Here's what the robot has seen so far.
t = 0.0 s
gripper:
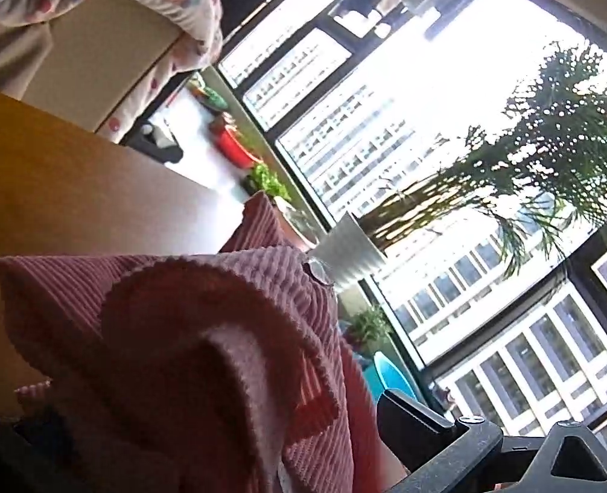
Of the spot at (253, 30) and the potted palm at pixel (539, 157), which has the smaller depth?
the potted palm at pixel (539, 157)

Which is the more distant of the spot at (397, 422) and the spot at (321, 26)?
the spot at (321, 26)

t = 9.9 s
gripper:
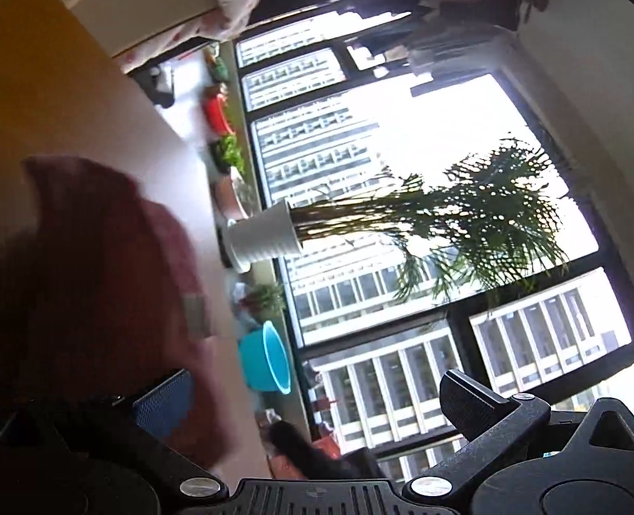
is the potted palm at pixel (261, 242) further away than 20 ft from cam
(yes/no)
no

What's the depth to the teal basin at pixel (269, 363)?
6.2 ft

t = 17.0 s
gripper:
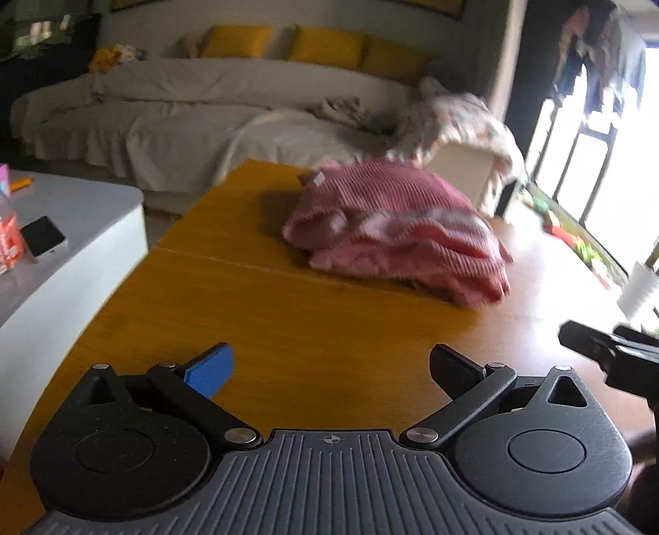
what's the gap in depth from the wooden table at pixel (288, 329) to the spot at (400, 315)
0.1 ft

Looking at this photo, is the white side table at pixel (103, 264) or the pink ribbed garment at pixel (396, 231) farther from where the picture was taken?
the white side table

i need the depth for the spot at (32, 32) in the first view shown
2.0 ft

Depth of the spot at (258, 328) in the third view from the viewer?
0.6 ft

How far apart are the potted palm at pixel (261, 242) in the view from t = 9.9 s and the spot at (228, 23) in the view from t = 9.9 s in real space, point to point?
4.7 ft

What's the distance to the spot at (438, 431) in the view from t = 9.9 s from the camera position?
6.5 ft

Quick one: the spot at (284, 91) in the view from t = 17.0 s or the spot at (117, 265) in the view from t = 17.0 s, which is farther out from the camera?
the spot at (284, 91) in the view from t = 17.0 s

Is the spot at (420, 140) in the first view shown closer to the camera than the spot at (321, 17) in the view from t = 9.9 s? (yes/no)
yes

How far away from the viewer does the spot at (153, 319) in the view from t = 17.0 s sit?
0.6 ft

